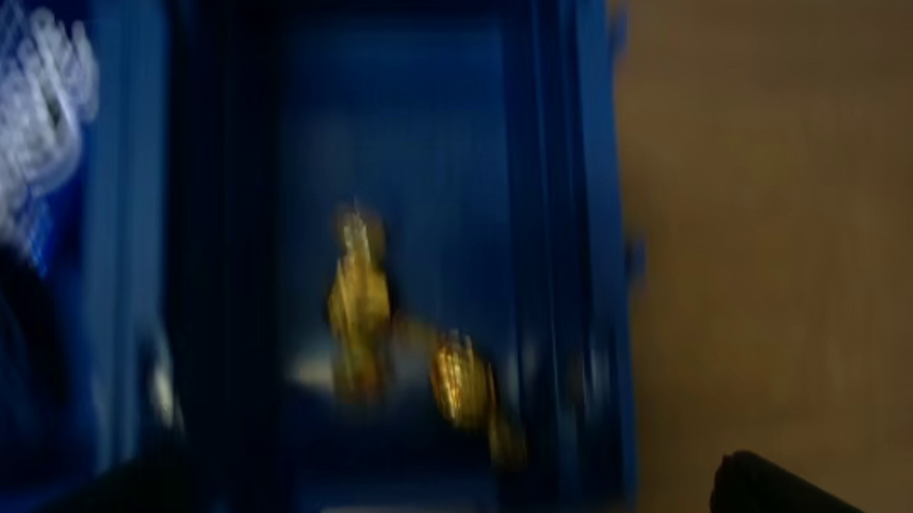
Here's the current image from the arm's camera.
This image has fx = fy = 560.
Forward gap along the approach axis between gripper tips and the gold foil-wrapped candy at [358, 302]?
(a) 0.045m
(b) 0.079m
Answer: b
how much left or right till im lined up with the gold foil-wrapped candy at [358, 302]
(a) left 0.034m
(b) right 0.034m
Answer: a
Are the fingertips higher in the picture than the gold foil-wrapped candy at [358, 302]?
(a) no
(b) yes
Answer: a
